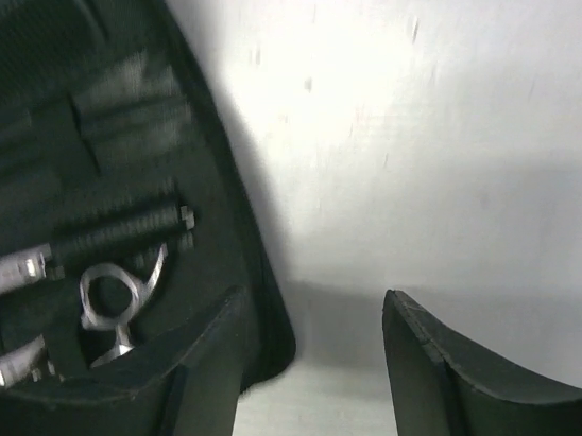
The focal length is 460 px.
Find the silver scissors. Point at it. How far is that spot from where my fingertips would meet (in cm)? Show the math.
Where the fingertips would meet: at (314, 297), depth ~ 14.9 cm
Silver scissors: at (93, 321), depth ~ 17.4 cm
Ahead = object depth - fingertip depth = 17.4 - 14.9 = 2.5 cm
Right of the fingertips ~ -8.4 cm
Down from the fingertips ~ 1.2 cm
Straight-line distance = sqrt(ahead**2 + right**2 + down**2) = sqrt(2.5**2 + (-8.4)**2 + 1.2**2) = 8.8 cm
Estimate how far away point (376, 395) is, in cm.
16.8
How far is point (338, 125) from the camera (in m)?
0.156
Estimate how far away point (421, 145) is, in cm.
15.1
